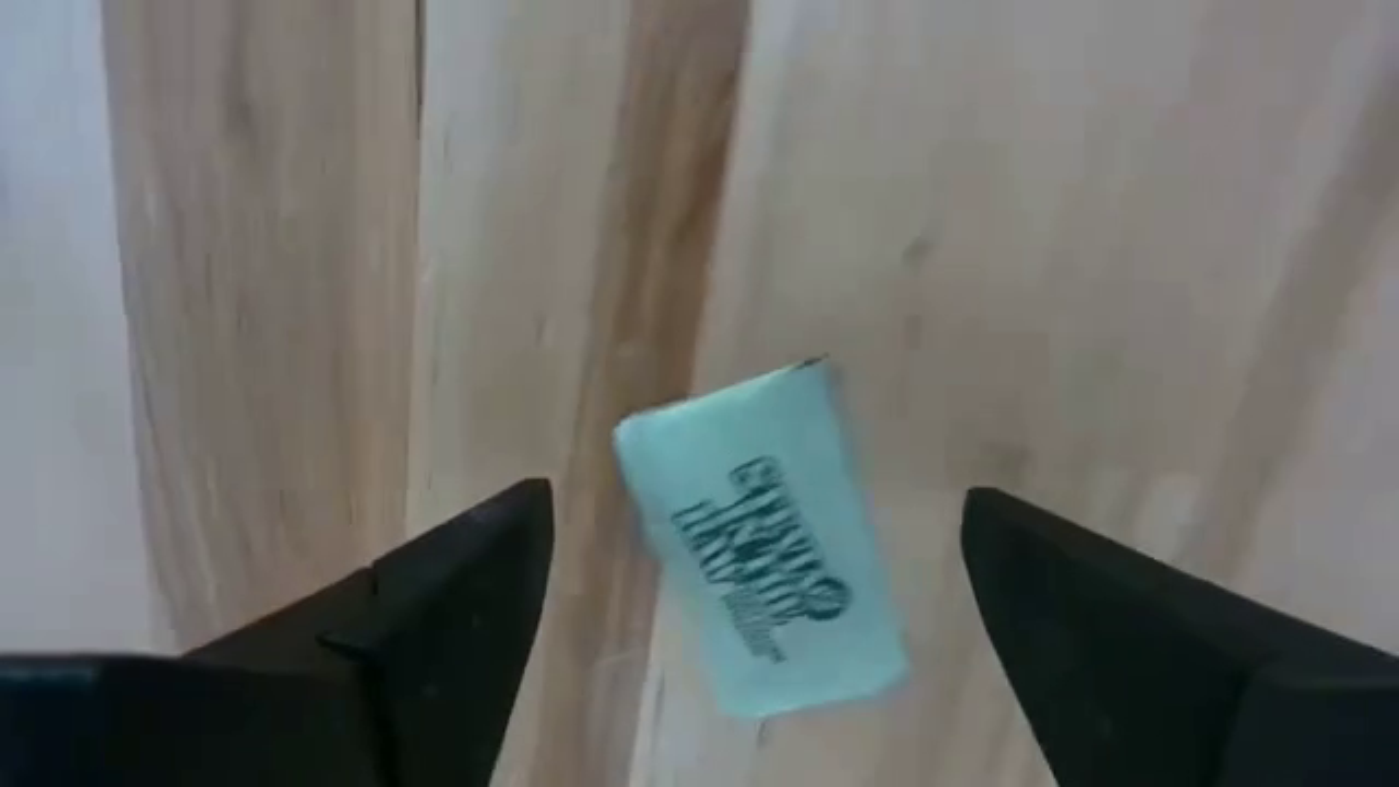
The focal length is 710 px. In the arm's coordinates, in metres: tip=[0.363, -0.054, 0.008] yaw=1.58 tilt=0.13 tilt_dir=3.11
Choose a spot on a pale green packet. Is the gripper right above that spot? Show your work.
Pale green packet: pixel (763, 543)
Spot straight below the gripper: (759, 475)
Gap right in the picture: about 0.001 m
Gap up in the picture: about -0.014 m
Picture right, in the arm's axes = (cos(yaw), sin(yaw)) = (cos(1.58), sin(1.58)) = (-0.009, 1.000)
Picture up, in the arm's axes = (-sin(yaw), cos(yaw)) = (-1.000, -0.009)
Move = gap right * picture right + gap up * picture up = 0.001 * (-0.009, 1.000) + (-0.014) * (-1.000, -0.009) = (0.014, 0.001) m
Target = tip + move = (0.363, -0.054) + (0.014, 0.001) = (0.377, -0.053) m
Distance to move = sqrt(0.014^2 + 0.001^2) = 0.014 m
Lined up (within 0.02 m)? 0.014 < 0.02, so yes
